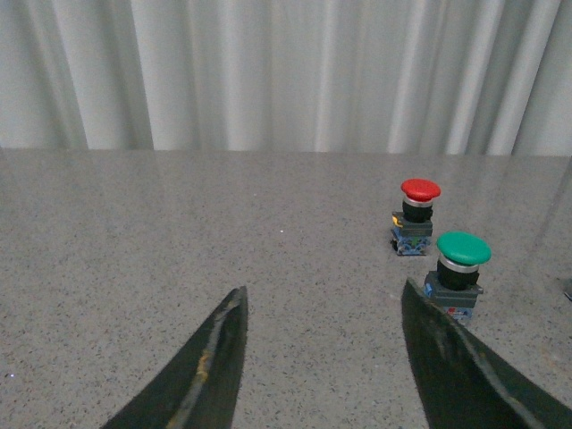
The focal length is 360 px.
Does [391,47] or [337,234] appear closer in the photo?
[337,234]

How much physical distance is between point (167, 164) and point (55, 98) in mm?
276

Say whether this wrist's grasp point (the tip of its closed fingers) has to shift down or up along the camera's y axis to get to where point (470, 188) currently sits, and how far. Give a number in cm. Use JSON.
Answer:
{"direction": "up", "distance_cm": 6.9}

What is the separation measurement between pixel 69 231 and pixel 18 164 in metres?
0.288

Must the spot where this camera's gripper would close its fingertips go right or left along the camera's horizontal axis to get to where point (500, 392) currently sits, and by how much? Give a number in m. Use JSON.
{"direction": "right", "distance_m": 0.029}

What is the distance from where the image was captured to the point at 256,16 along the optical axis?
0.580 m

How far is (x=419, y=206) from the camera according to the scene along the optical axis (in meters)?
0.352

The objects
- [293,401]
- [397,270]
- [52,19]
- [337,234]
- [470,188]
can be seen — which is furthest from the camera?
[52,19]

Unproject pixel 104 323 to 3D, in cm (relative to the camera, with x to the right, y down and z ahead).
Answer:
(-15.0, 8.6, 29.3)

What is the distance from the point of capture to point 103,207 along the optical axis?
46.8 cm

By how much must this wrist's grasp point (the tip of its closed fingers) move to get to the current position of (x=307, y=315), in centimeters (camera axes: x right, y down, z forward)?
(0.9, 6.0, 20.3)

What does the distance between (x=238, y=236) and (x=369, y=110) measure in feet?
1.265

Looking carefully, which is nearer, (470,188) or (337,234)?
(337,234)

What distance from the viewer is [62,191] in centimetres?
50.9

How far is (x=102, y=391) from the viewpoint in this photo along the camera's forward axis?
24.0 cm

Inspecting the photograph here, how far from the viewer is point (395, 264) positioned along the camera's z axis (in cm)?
36.9

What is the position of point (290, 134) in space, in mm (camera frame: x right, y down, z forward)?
(8, -161, 675)

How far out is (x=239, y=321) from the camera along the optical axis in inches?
3.27

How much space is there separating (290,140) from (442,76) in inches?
11.54

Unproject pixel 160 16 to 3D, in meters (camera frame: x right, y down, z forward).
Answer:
(-0.203, -0.330, 0.573)

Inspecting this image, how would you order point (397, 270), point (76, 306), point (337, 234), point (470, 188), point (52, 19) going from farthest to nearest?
1. point (52, 19)
2. point (470, 188)
3. point (337, 234)
4. point (397, 270)
5. point (76, 306)

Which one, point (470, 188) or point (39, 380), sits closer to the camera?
point (39, 380)

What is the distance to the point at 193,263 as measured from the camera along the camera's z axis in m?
0.366

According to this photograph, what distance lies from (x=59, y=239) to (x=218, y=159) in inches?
11.77

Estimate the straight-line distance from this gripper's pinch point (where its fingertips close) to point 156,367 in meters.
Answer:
0.205

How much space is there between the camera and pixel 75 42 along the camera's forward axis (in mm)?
583

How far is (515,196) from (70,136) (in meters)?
0.798
